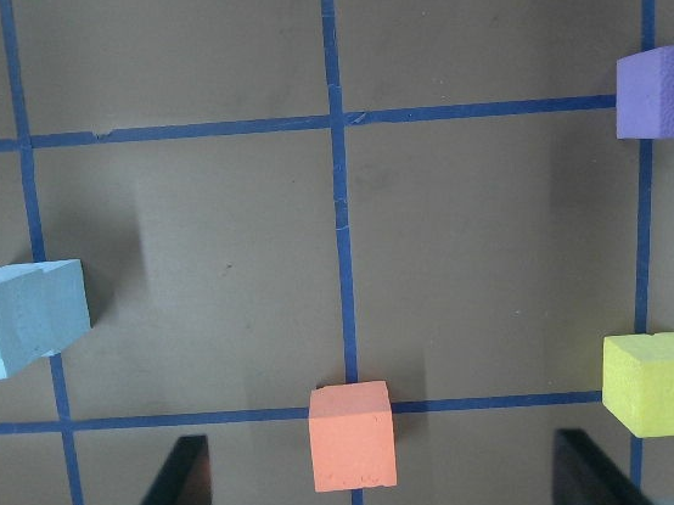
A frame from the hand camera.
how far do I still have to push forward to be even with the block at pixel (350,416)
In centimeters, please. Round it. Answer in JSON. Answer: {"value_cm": 24}
